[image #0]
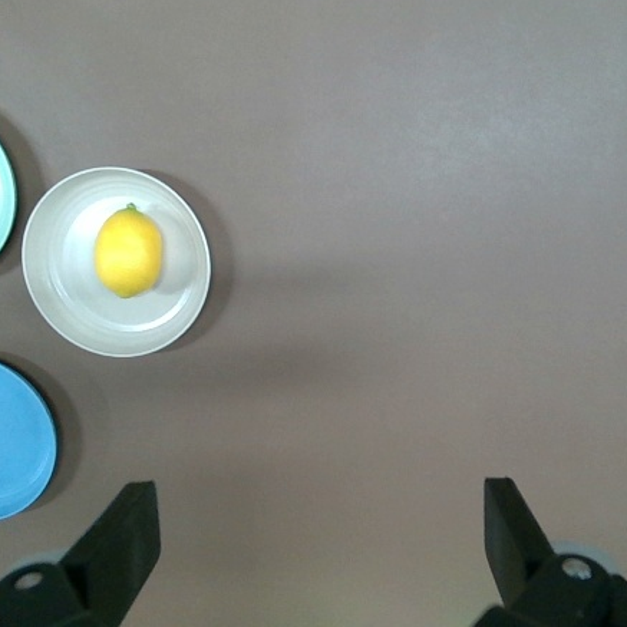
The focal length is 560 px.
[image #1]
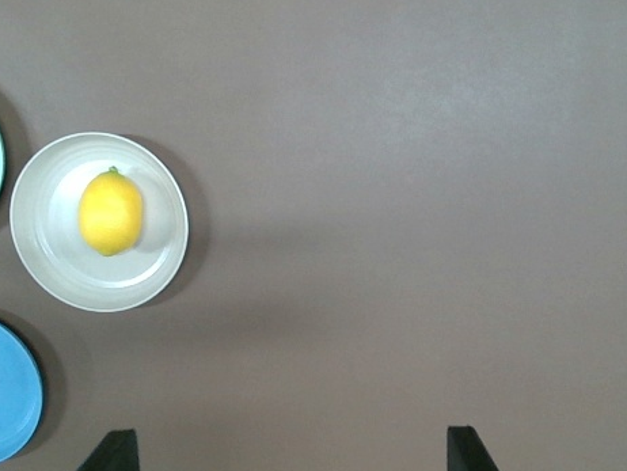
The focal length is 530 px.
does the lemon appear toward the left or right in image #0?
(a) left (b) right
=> (a)
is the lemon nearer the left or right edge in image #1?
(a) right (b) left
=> (b)
